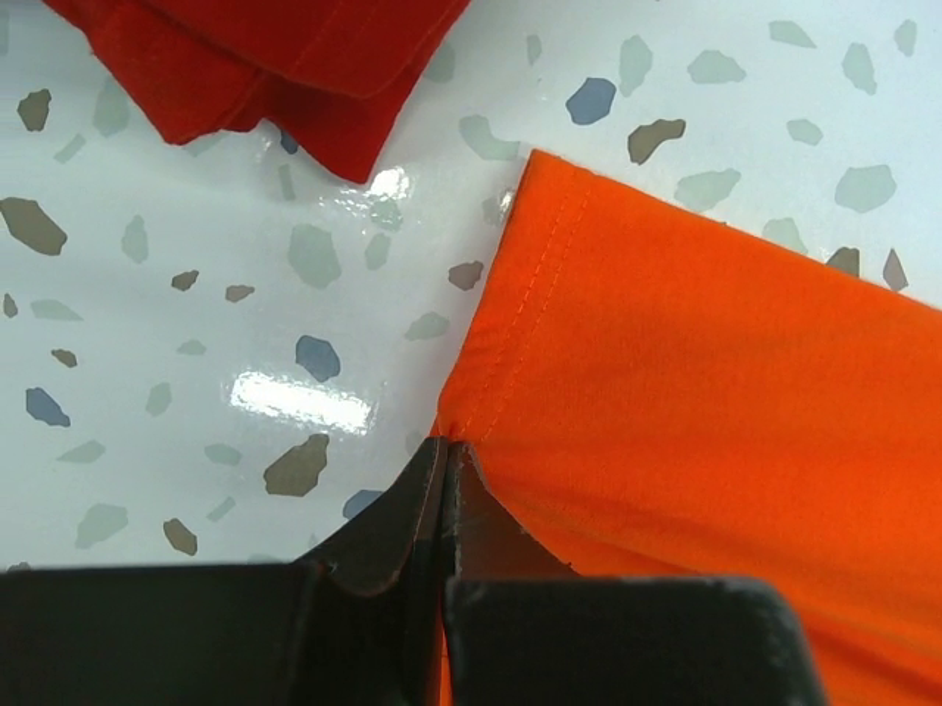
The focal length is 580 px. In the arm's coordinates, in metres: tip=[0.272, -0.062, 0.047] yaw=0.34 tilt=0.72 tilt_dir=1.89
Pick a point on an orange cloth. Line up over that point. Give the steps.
Orange cloth: at (682, 396)
Spot straight below the gripper: (450, 425)
Gap right in the image ≈ 0.072 m
Gap up in the image ≈ 0.008 m
Image right, in the arm's axes = (cos(yaw), sin(yaw)) = (cos(0.34), sin(0.34)) = (0.943, 0.333)
Image up, in the arm's axes = (-sin(yaw), cos(yaw)) = (-0.333, 0.943)
Move = gap right × image right + gap up × image up = 0.072 × (0.943, 0.333) + 0.008 × (-0.333, 0.943) = (0.065, 0.032) m
New position = tip + move = (0.272, -0.062) + (0.065, 0.032) = (0.337, -0.030) m
Length of the move = √(0.065² + 0.032²) = 0.072 m
Lined up to begin with (within 0.02 m)? 0.072 ≥ 0.02, so no
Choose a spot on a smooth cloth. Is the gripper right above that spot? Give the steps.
Smooth cloth: at (328, 69)
Spot straight below the gripper: (450, 425)
Gap right in the image ≈ -0.024 m
Gap up in the image ≈ 0.085 m
Image right, in the arm's axes = (cos(yaw), sin(yaw)) = (cos(0.34), sin(0.34)) = (0.943, 0.333)
Image up, in the arm's axes = (-sin(yaw), cos(yaw)) = (-0.333, 0.943)
Move = gap right × image right + gap up × image up = -0.024 × (0.943, 0.333) + 0.085 × (-0.333, 0.943) = (-0.051, 0.072) m
New position = tip + move = (0.272, -0.062) + (-0.051, 0.072) = (0.221, 0.010) m
Length of the move = √((-0.051)² + 0.072²) = 0.088 m
Lined up (within 0.02 m)? 0.088 ≥ 0.02, so no
